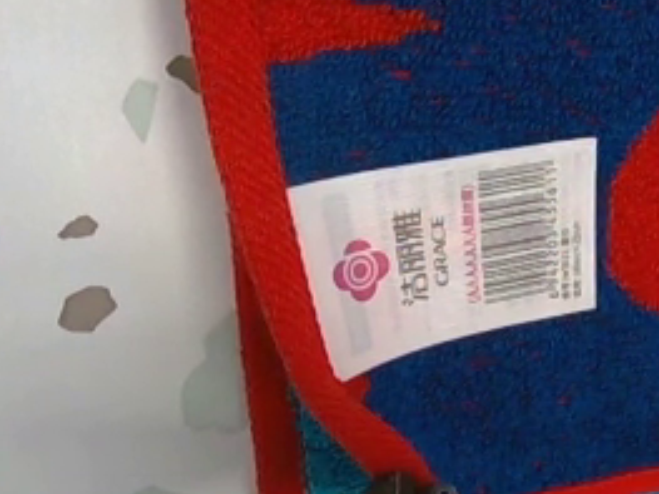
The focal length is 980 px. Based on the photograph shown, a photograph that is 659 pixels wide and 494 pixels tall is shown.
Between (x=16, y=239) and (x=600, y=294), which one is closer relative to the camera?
(x=16, y=239)

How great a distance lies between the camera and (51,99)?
139 millimetres

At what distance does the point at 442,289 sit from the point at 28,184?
0.063m

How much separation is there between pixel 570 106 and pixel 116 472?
0.092 metres

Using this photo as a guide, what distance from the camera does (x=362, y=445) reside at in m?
0.160

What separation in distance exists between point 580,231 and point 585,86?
2.4 cm

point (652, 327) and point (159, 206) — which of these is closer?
point (159, 206)

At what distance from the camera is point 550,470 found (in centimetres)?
17.4

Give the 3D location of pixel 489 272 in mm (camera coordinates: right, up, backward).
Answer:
(26, -4, -158)

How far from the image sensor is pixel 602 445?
0.175 m

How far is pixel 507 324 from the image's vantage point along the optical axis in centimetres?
16.2

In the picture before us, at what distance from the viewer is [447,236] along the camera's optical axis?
154 mm

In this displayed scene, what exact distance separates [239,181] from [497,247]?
0.141 feet

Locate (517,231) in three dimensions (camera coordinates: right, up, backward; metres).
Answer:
(0.030, 0.002, -0.156)

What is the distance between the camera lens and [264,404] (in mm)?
159

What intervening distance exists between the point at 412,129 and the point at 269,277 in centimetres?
3.0

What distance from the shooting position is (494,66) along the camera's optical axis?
146 millimetres

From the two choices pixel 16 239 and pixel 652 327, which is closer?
pixel 16 239

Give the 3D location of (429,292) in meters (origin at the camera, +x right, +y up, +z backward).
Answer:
(0.016, -0.007, -0.157)

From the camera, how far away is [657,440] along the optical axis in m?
0.178

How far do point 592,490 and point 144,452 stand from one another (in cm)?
8.3
